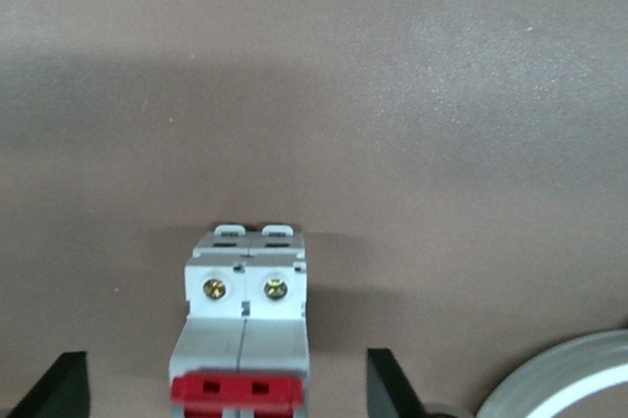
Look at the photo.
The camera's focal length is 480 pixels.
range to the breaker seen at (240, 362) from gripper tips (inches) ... 2
